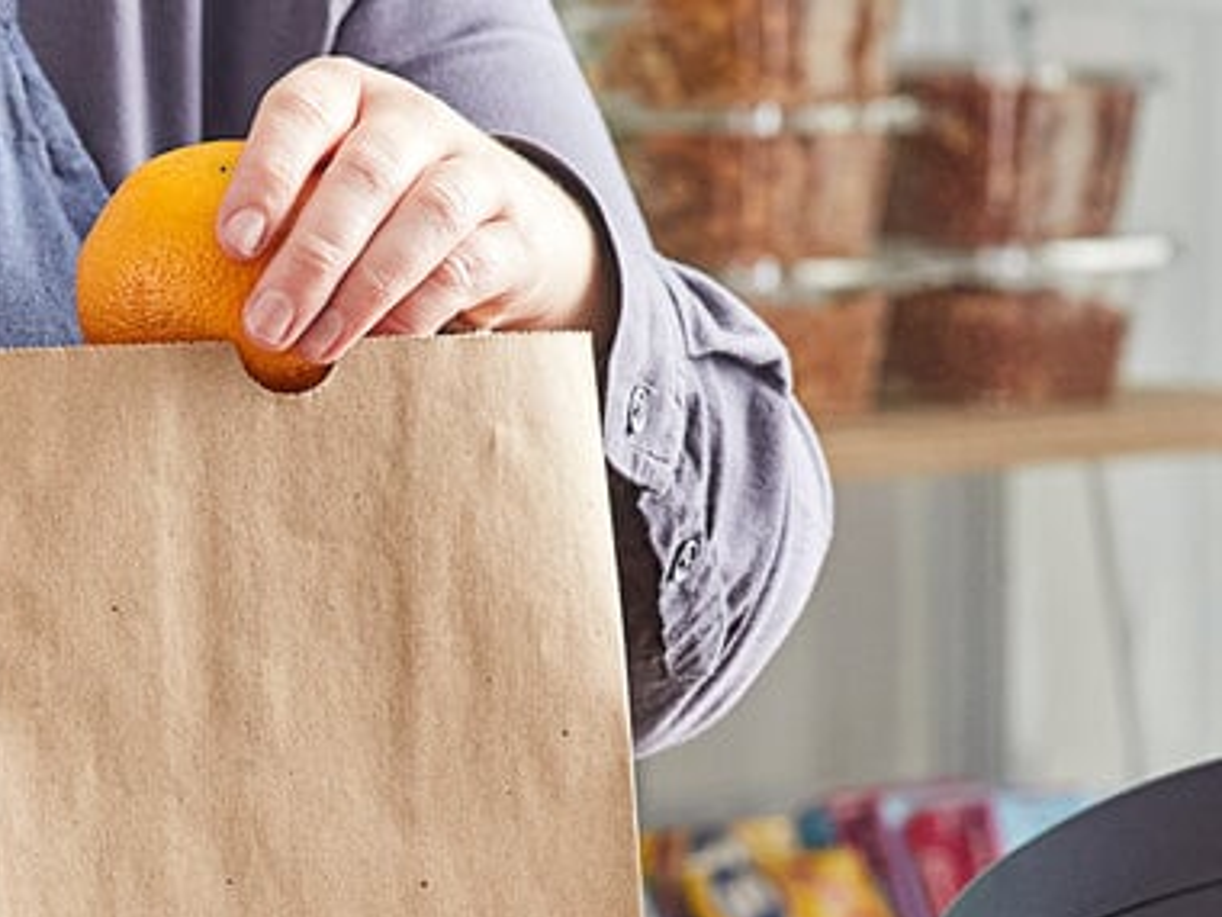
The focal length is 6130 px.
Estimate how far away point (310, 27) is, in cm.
170.0
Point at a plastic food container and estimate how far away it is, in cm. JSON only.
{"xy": [760, 178], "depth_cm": 274.5}
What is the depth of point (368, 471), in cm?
146.3
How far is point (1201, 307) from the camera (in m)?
3.37
